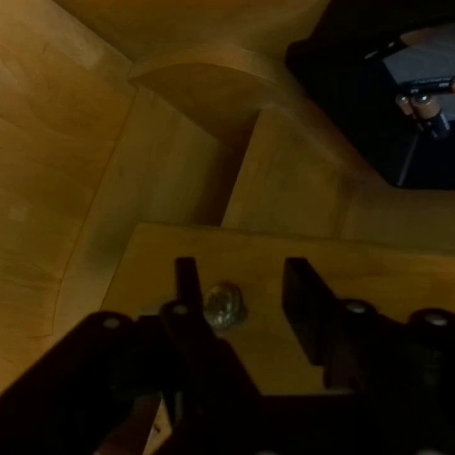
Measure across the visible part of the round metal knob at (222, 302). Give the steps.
Physical span: about 1.9 cm
Endpoints: (216, 284), (231, 327)
Span in pixels = sqrt((231 - 216)^2 + (327 - 284)^2) = 46 px
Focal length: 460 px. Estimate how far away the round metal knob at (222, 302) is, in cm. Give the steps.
Distance from the camera = focal length * physical span / span in pixels = 460 * 1.9 / 46 = 19.0 cm
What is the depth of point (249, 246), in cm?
21.2
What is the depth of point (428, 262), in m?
0.15
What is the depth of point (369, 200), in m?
0.42
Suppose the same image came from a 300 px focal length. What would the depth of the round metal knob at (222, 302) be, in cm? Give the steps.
Distance from the camera = focal length * physical span / span in pixels = 300 * 1.9 / 46 = 12.4 cm
